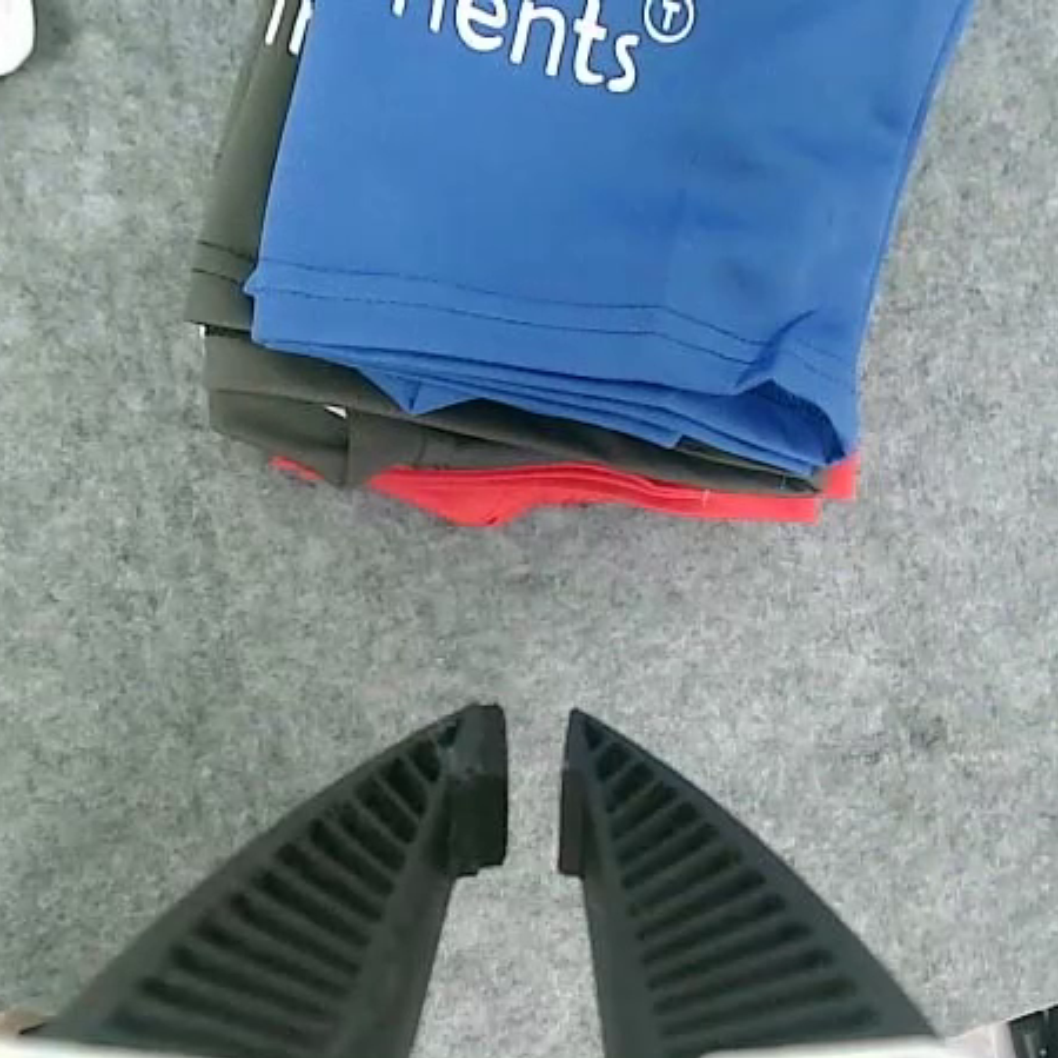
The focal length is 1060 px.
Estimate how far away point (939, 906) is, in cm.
33.7
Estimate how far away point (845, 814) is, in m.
0.326
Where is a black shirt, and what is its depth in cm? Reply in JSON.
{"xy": [271, 389], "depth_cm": 24.1}
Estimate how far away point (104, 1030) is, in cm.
8.0
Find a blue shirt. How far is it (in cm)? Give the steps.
Pixel: (598, 191)
Edges: (283, 140), (886, 237)
Apparent size = √((886 − 283)² + (237 − 140)²) = 611 px
True size ≈ 14.1 cm
Depth = focal length × true size ÷ apparent size = 1060 × 14.1 ÷ 611 = 24.5 cm
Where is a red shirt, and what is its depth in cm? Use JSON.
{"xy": [574, 492], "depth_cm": 27.3}
